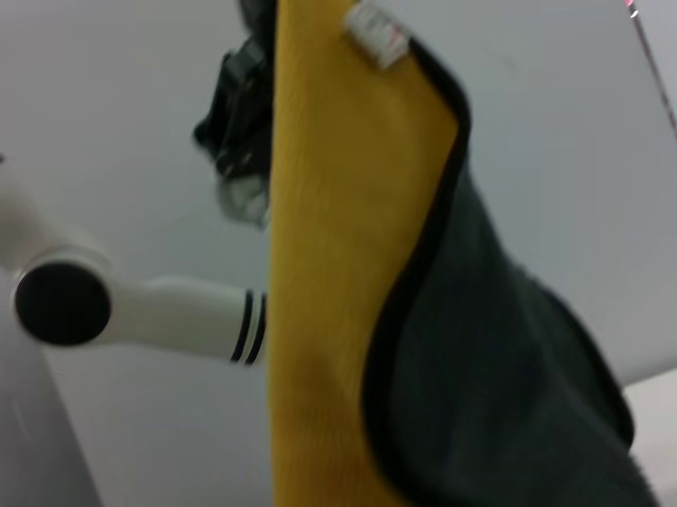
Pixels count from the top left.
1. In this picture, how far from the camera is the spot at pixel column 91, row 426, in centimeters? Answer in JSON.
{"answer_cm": 75}
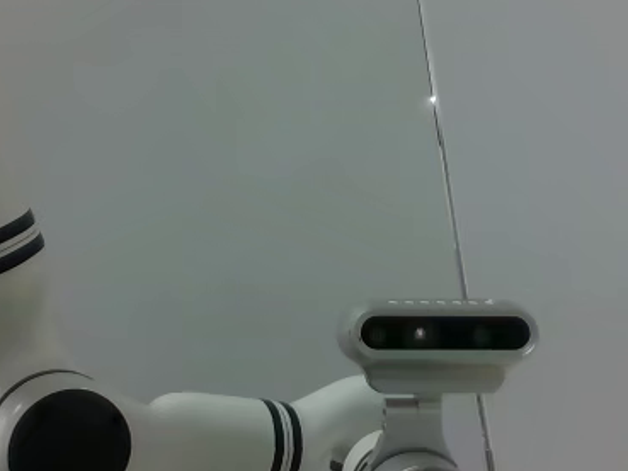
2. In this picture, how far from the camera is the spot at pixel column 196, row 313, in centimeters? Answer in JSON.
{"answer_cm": 80}
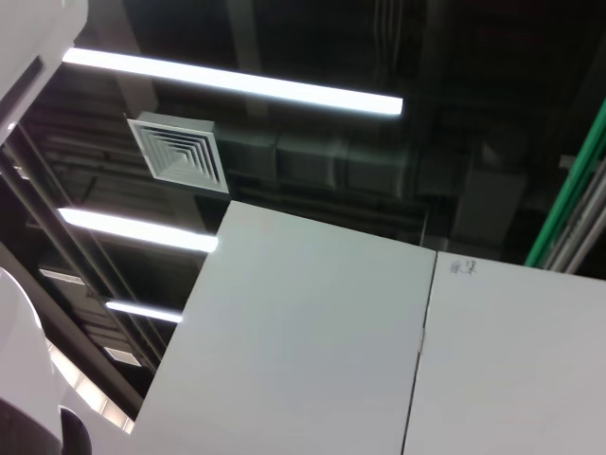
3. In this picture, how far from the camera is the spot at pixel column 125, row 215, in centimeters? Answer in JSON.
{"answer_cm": 417}
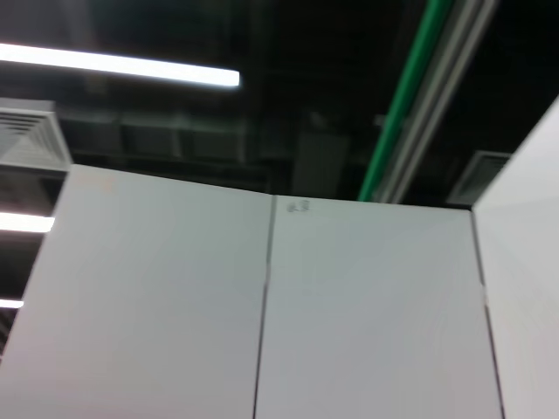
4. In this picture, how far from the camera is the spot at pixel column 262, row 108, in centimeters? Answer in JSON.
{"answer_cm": 276}
